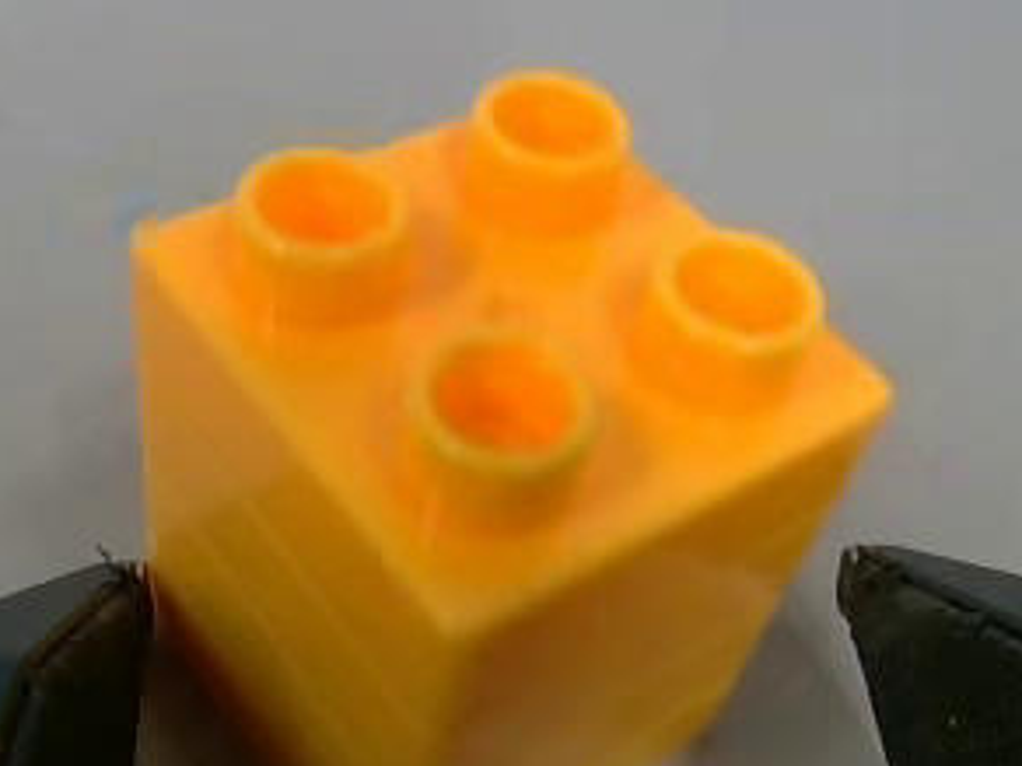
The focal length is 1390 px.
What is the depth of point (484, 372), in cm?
7.4
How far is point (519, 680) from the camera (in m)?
0.077
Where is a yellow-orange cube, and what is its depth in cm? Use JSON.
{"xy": [502, 431], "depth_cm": 7.5}
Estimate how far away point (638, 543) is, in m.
0.074
